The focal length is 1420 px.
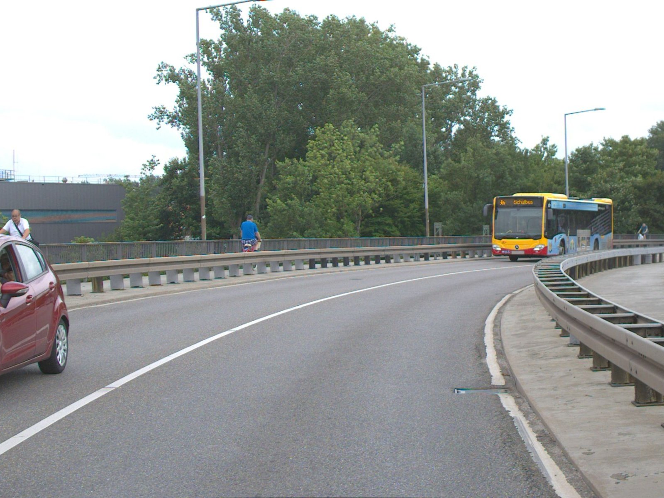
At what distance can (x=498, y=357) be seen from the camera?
638 inches

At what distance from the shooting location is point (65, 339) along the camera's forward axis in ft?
45.0

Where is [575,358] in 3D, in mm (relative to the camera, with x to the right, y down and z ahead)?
(2581, 1153, 15111)

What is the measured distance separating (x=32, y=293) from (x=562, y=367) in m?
5.30

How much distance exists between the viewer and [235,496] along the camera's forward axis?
7893 mm

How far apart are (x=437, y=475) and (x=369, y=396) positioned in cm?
385

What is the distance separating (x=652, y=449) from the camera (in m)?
9.04

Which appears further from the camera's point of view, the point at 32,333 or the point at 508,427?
the point at 32,333

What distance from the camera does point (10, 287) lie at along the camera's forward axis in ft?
41.1

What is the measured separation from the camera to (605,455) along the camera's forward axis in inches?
355

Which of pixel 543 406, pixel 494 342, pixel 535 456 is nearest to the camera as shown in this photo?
pixel 535 456

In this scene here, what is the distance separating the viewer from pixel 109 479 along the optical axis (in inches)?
330

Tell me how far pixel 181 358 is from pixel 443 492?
25.1 ft

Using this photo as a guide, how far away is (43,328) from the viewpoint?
13.0 meters

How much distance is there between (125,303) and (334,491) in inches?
722

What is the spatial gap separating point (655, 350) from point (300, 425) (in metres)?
2.80

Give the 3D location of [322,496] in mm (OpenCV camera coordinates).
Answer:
(-53, 1365, 7888)

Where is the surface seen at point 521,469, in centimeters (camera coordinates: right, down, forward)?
(117, 137, 886)

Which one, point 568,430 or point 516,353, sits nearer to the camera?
point 568,430

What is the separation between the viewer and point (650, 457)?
29.0ft

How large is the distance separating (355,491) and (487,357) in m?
8.45

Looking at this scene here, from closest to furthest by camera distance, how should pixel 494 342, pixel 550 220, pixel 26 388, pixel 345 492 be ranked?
1. pixel 345 492
2. pixel 26 388
3. pixel 494 342
4. pixel 550 220
